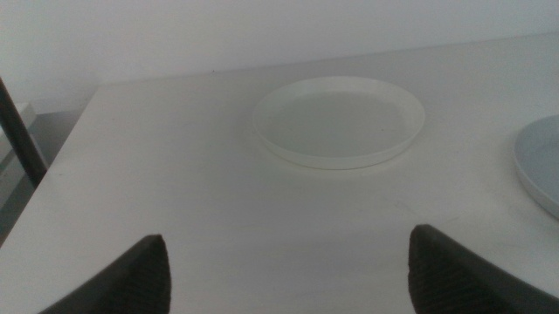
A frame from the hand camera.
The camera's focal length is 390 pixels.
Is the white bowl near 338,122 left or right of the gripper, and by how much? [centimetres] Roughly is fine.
6 to the right
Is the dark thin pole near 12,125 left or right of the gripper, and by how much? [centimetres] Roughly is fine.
27 to the left
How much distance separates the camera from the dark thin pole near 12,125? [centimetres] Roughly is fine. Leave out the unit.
40
